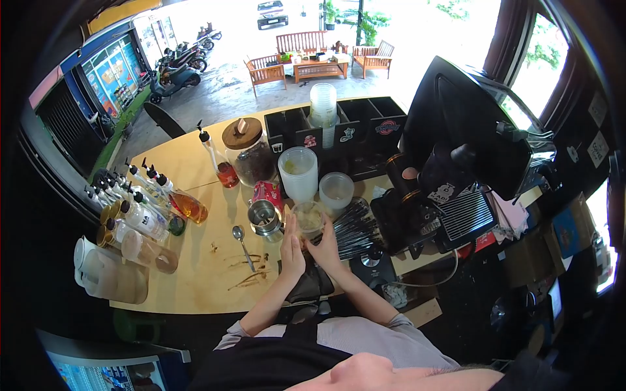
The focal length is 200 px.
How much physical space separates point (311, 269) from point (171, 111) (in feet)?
16.015

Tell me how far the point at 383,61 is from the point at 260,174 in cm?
417.6

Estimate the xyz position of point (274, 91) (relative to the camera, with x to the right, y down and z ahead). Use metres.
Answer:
(-0.807, -2.076, 3.289)

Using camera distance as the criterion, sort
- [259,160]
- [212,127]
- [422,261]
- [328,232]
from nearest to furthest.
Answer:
[328,232], [422,261], [259,160], [212,127]

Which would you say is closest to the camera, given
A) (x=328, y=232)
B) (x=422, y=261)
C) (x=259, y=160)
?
(x=328, y=232)

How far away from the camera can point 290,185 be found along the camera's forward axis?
509 mm

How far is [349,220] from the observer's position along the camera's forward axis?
596 millimetres

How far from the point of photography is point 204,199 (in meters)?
0.665

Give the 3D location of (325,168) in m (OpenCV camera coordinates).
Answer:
(0.031, -0.117, 0.706)

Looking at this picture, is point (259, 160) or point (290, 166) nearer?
point (290, 166)

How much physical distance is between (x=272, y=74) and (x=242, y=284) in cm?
354.2

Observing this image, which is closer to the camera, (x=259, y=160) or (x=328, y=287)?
(x=328, y=287)

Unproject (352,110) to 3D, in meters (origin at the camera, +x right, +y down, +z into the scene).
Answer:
(0.114, -0.292, 0.589)

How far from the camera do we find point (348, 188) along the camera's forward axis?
52.4cm

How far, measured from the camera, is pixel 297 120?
1.915 ft

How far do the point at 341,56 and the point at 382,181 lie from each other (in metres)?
3.406

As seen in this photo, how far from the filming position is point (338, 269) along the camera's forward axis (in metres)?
0.458

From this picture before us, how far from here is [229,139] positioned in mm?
512

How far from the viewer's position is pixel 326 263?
1.516 feet

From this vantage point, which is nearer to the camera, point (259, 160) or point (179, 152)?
point (259, 160)

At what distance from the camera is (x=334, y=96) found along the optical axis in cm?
45.5

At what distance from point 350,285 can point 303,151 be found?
1.093 ft

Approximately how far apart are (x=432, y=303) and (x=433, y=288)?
107 mm
